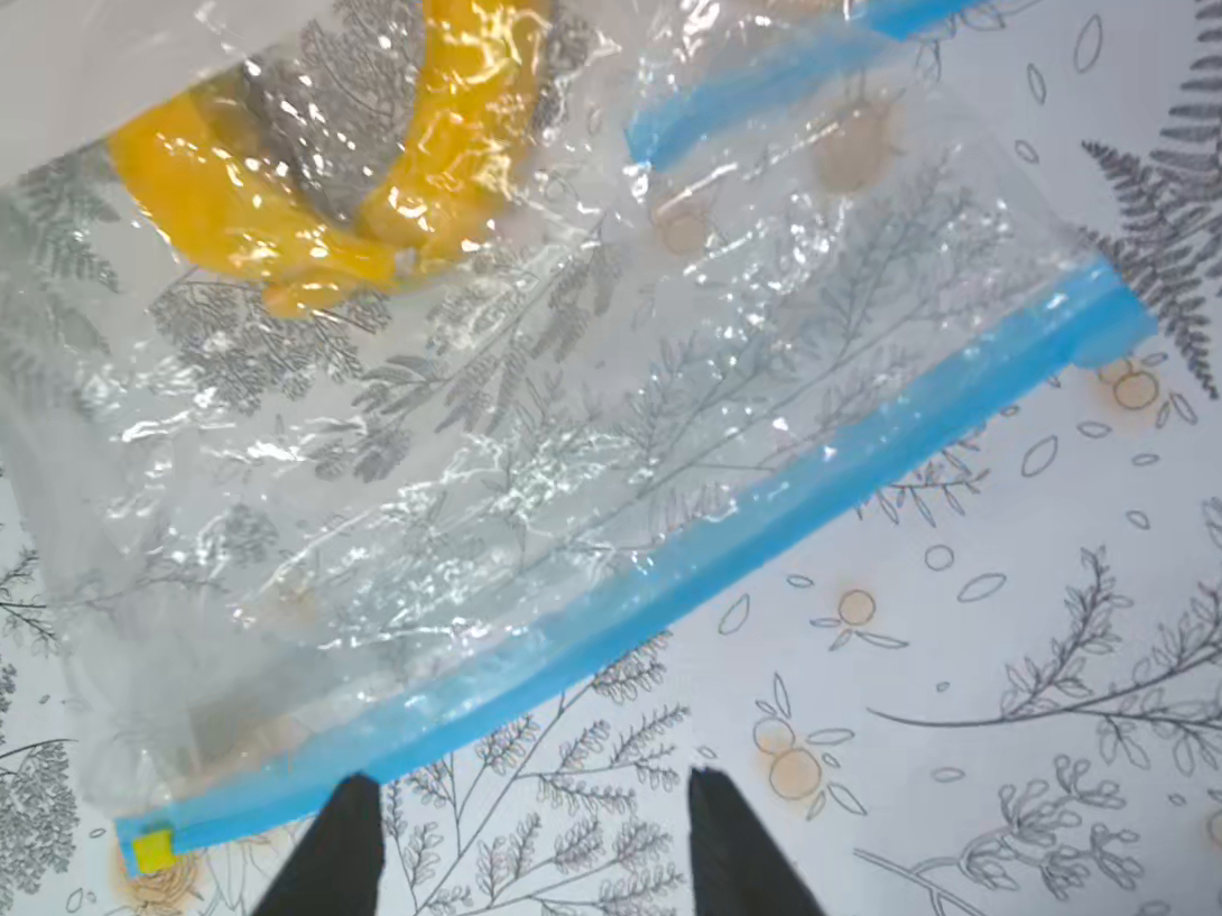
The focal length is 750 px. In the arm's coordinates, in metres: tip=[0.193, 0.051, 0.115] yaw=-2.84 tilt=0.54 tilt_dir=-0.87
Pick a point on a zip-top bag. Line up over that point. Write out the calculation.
Zip-top bag: at (368, 462)
Where the gripper would land: (618, 603)
Error right in the image ≈ -0.072 m
Error up in the image ≈ 0.033 m
Image right, in the arm's axes = (cos(yaw), sin(yaw)) = (cos(-2.84), sin(-2.84)) = (-0.955, -0.297)
Image up, in the arm's axes = (-sin(yaw), cos(yaw)) = (0.297, -0.955)
Move = error right * image right + error up * image up = -0.072 * (-0.955, -0.297) + 0.033 * (0.297, -0.955) = (0.079, -0.010) m
Goal = tip + move = (0.193, 0.051) + (0.079, -0.010) = (0.272, 0.041) m
Length of the move = sqrt(0.079^2 + (-0.010)^2) = 0.080 m
Already lined up (within 0.02 m)? 0.080 >= 0.02, so no
